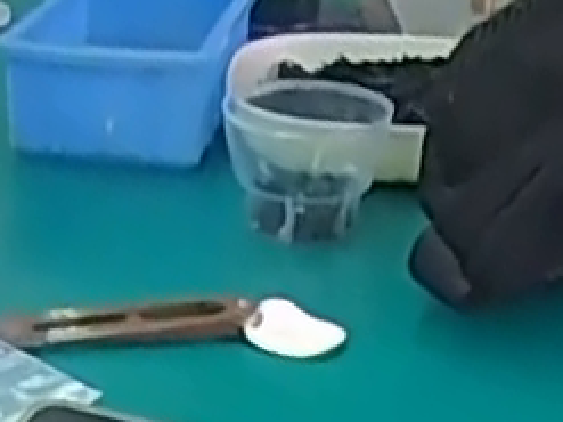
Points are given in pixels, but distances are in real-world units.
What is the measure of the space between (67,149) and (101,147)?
15 millimetres

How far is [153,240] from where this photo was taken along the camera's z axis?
0.645m

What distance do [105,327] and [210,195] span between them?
163mm

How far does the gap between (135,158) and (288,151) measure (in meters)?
0.073

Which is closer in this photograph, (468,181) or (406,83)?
(468,181)

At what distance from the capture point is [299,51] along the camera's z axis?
2.388ft

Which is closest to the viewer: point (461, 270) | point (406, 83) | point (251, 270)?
point (461, 270)

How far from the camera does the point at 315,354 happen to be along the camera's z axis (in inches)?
18.80

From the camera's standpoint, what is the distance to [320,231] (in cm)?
56.8

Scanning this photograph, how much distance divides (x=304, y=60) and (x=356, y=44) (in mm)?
27

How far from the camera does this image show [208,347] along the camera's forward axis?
0.479 meters

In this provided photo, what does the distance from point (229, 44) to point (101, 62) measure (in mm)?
108

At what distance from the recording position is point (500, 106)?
499 mm

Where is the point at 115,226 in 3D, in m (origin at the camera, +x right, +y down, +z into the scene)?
(-0.074, 0.007, 0.651)

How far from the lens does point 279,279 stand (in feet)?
2.070

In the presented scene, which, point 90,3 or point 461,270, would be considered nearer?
point 461,270

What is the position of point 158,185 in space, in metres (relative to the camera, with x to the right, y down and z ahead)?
(-0.054, -0.011, 0.644)

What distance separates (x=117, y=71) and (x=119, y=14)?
14.2cm

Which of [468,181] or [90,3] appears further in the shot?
[90,3]

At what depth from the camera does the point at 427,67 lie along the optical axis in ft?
2.399

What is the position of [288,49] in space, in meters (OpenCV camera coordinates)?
(0.003, -0.079, 0.727)

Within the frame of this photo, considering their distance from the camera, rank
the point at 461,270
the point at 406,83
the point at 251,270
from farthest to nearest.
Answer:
1. the point at 406,83
2. the point at 251,270
3. the point at 461,270

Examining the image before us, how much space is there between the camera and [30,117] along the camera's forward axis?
0.630 m
